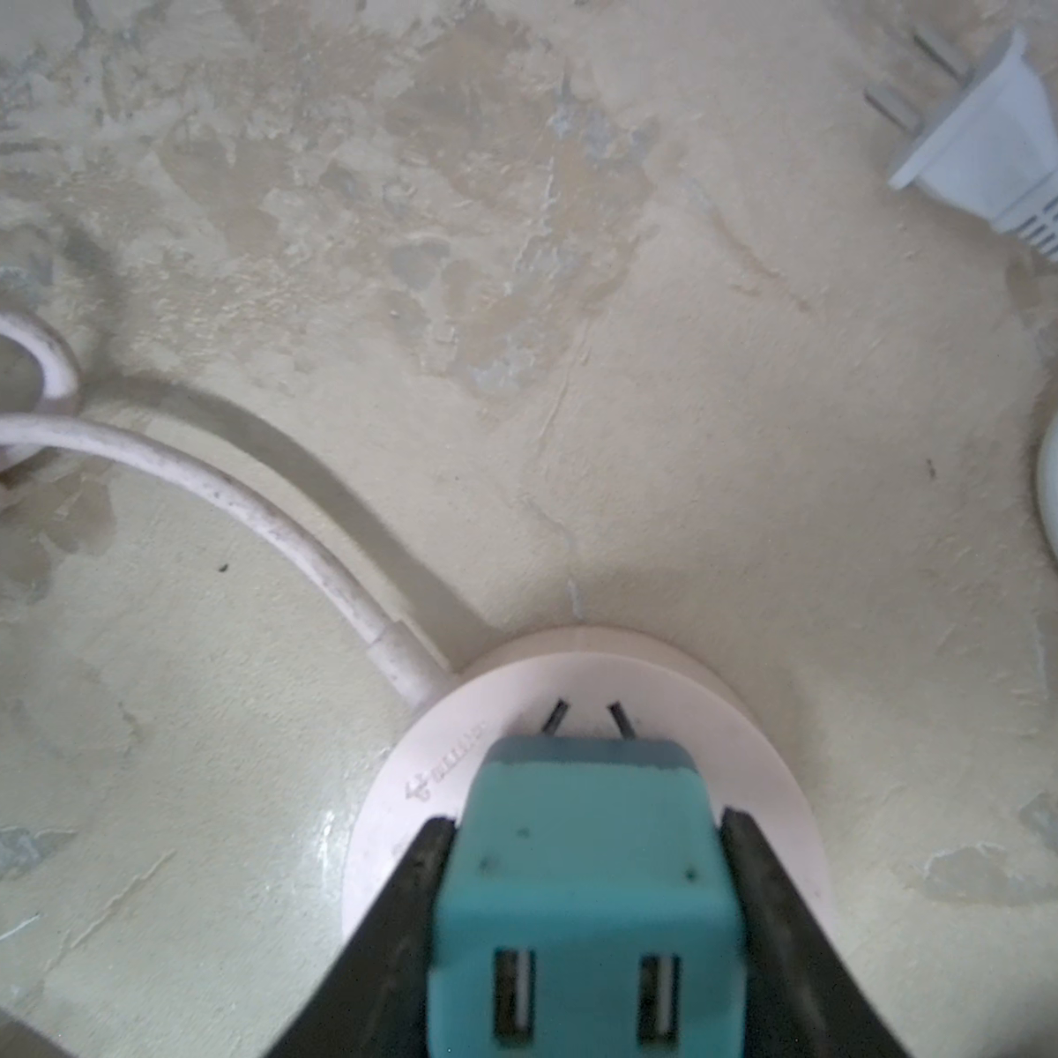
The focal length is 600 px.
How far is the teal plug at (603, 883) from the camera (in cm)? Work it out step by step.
Physical span: about 3.6 cm
Endpoints: (442, 883), (732, 883)
Span in the image = 732 - 442 = 290 px
Distance from the camera = focal length * physical span / span in the image = 600 * 3.6 / 290 = 7.4 cm
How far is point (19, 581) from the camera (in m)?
0.154
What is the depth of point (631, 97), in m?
0.149
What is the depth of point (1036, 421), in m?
0.145
